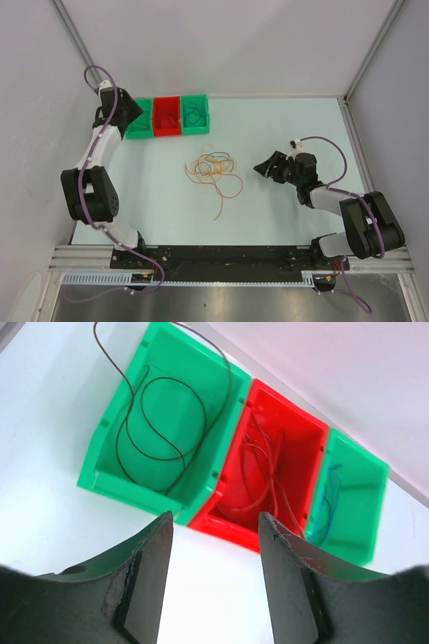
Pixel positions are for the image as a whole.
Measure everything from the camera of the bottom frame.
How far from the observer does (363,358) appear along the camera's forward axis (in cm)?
33.9

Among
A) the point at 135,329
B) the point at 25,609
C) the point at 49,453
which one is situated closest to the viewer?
the point at 25,609

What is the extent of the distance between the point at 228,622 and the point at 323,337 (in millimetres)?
382

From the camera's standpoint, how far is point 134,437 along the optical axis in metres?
0.32

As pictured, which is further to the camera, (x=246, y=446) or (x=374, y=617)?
(x=246, y=446)

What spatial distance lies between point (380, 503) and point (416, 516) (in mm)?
227

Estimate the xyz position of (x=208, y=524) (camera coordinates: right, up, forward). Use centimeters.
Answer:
(-0.6, -4.6, 30.4)

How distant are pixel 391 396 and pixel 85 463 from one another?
1.310ft

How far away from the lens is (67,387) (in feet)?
0.98

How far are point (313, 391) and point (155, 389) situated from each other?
0.830ft

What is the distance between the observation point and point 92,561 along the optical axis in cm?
8.4

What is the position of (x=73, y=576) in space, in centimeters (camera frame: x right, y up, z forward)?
(-3.5, -2.3, 6.6)

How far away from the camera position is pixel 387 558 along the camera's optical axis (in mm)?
478

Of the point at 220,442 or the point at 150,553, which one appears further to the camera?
the point at 220,442

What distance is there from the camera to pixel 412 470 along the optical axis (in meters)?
0.49

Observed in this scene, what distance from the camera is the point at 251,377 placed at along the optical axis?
1.014 ft

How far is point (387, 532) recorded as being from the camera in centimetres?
48.6

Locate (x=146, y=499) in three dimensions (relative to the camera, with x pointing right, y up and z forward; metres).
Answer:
(-0.069, -0.017, 0.281)

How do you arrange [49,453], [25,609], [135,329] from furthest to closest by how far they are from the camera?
1. [135,329]
2. [49,453]
3. [25,609]

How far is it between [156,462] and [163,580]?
0.22 meters

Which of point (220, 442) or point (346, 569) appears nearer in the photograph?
point (346, 569)

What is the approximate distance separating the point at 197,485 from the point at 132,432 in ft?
0.34

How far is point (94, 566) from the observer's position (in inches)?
3.06
